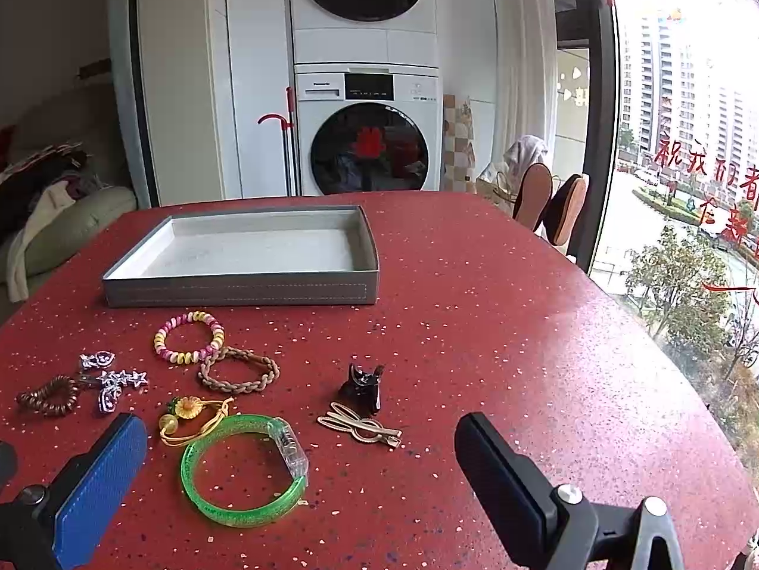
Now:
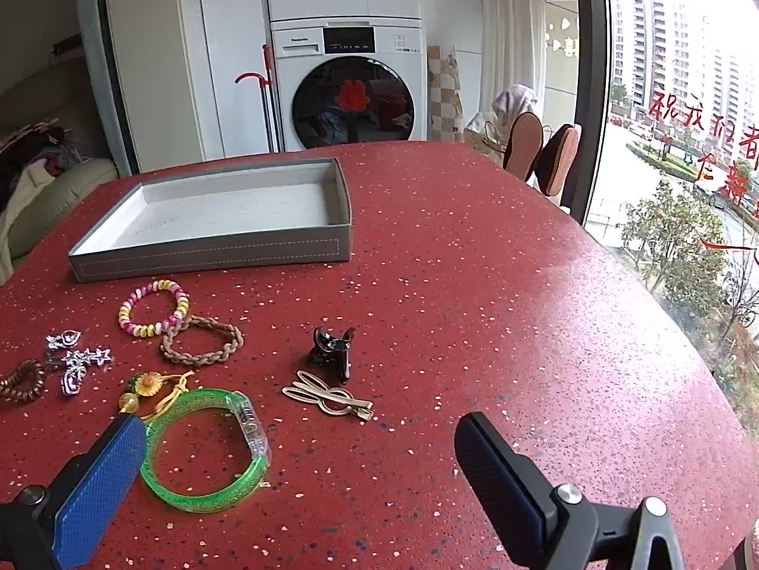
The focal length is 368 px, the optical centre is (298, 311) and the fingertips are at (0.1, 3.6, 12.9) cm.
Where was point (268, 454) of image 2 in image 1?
[307, 475]
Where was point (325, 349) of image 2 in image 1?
[358, 383]
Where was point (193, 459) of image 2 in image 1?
[233, 479]
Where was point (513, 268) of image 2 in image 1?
[524, 315]
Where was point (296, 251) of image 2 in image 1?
[326, 293]
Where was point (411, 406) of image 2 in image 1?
[434, 436]
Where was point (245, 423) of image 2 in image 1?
[285, 447]
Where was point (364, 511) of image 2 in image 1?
[395, 527]
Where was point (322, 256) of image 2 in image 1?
[350, 299]
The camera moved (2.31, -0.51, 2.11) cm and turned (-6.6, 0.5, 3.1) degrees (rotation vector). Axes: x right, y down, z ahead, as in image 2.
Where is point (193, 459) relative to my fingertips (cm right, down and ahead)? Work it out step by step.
Match in image 1: (233, 479)
Lens distortion: too large to triangulate
Depth by eye ~ 18.8 cm
Right of the camera ~ -5.9 cm
Down from the camera ~ 8.3 cm
From the fingertips = (right, down, depth) - fingertips = (-5.9, 8.3, 18.8) - (0.1, 3.6, 12.9) = (-6.0, 4.7, 5.9) cm
Between the fingers? no
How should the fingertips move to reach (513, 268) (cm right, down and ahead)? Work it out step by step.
Match in image 1: (524, 315)
Lens distortion: too large to triangulate
Depth by eye ~ 29.6 cm
Right of the camera ~ 19.9 cm
Down from the camera ~ -4.0 cm
From the fingertips = (right, down, depth) - fingertips = (19.9, -4.0, 29.6) - (0.1, 3.6, 12.9) = (19.8, -7.6, 16.7) cm
Between the fingers? no
